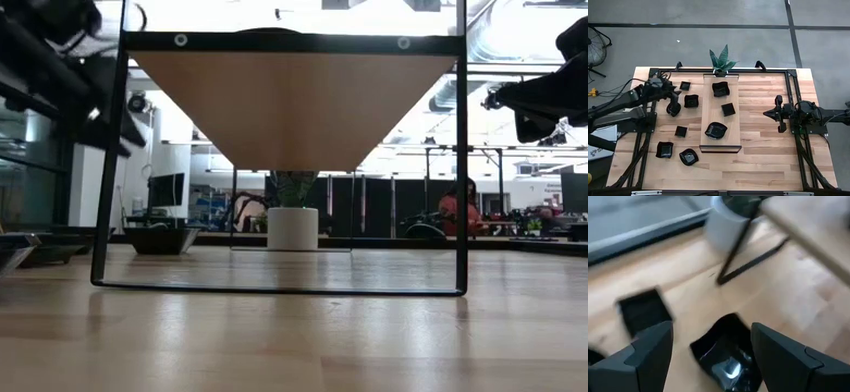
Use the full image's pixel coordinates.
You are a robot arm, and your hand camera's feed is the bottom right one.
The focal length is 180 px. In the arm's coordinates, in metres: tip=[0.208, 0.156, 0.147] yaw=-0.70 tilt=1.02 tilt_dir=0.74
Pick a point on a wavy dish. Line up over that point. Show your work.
Wavy dish: pixel (729, 360)
Where the gripper would land: (682, 386)
Error right in the picture ≈ 0.061 m
Error up in the picture ≈ 0.035 m
Picture right, in the arm's axes = (cos(yaw), sin(yaw)) = (cos(-0.70), sin(-0.70)) = (0.765, -0.644)
Picture up, in the arm's axes = (-sin(yaw), cos(yaw)) = (0.644, 0.765)
Move = error right × picture right + error up × picture up = 0.061 × (0.765, -0.644) + 0.035 × (0.644, 0.765) = (0.069, -0.013) m
Target = tip + move = (0.208, 0.156) + (0.069, -0.013) = (0.277, 0.143) m
Length of the move = √(0.069² + (-0.013)²) = 0.070 m
Lined up to begin with (within 0.02 m)? 0.070 ≥ 0.02, so no
